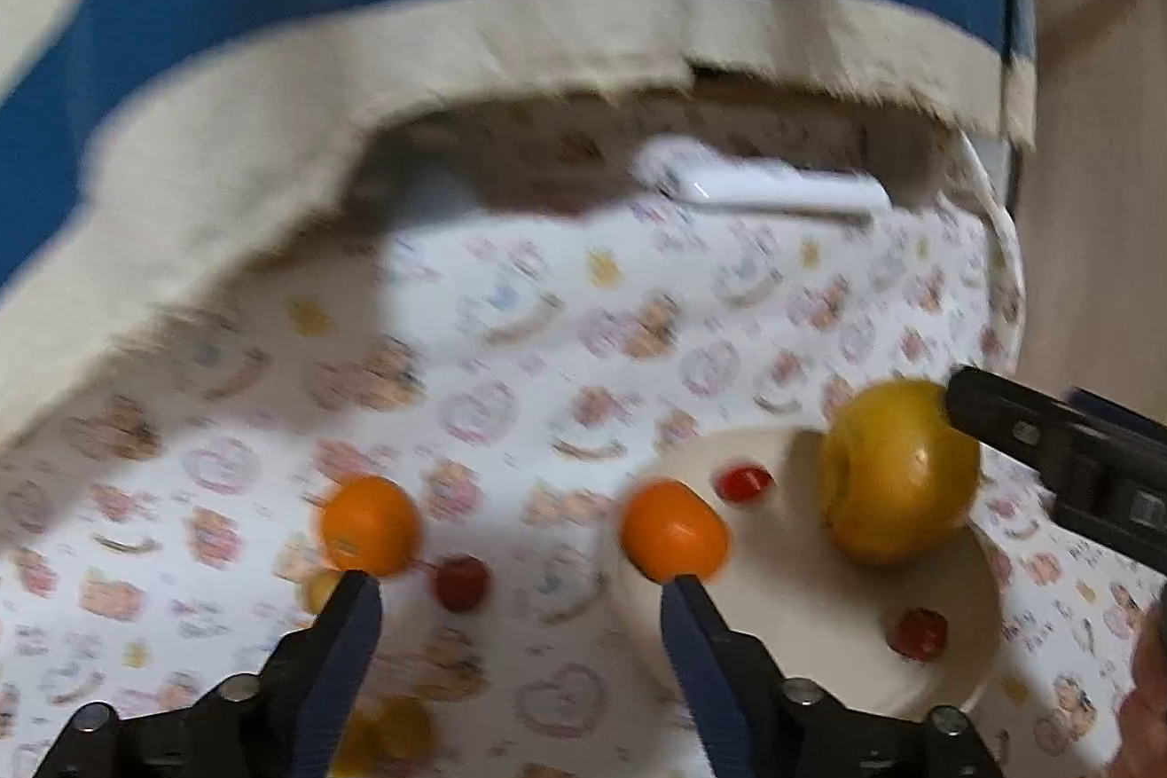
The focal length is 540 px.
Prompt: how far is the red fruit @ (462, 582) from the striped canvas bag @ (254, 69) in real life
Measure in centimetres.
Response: 20.3 cm

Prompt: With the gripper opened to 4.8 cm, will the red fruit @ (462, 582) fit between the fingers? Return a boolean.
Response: true

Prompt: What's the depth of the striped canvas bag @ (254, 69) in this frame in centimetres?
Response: 9.1 cm

